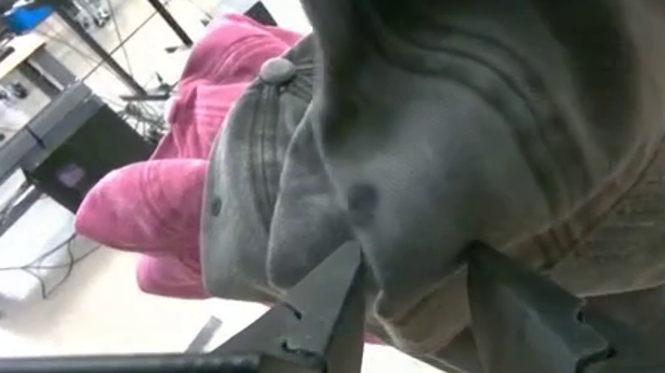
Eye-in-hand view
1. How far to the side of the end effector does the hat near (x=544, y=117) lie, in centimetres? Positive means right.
+2.4
